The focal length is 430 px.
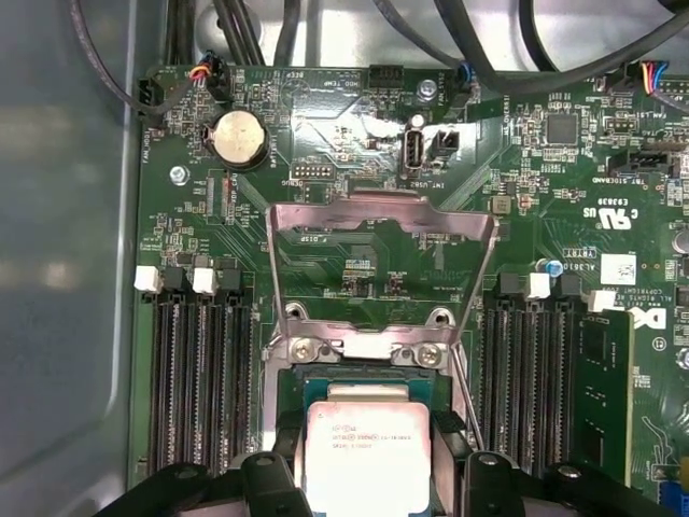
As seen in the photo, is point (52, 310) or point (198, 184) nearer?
point (52, 310)

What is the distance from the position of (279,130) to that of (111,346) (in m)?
0.102

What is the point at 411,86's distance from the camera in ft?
0.540

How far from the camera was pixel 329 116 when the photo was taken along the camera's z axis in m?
0.165

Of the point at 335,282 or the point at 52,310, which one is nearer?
the point at 52,310

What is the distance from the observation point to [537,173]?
16.2 centimetres

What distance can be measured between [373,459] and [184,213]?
114 mm

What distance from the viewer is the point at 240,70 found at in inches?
6.55

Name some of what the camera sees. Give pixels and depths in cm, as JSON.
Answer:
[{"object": "metal plate", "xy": [385, 212], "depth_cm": 16.2}]

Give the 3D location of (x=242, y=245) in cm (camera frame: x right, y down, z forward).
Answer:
(-3.9, -0.7, 16.5)

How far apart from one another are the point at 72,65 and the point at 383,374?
0.465 feet

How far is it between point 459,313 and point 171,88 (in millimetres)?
142

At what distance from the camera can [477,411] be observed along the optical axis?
0.523 ft

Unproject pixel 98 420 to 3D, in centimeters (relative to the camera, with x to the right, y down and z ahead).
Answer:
(-8.7, 5.5, 14.9)

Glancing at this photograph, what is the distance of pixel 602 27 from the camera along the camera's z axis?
0.176 metres

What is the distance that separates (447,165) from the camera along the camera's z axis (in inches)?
6.43

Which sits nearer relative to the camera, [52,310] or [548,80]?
[52,310]

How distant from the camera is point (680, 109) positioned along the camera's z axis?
0.147m
